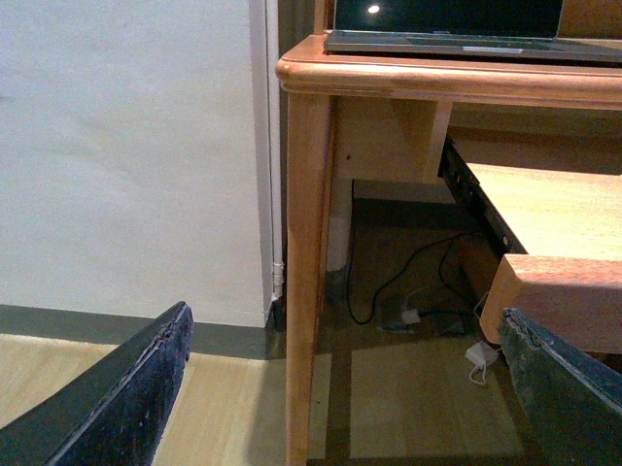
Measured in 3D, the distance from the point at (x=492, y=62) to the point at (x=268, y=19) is 43.4 cm.
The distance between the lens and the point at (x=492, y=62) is 34.7 cm.
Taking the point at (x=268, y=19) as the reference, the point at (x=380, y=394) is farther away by 25.3 cm.
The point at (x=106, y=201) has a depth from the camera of 75.7 cm.
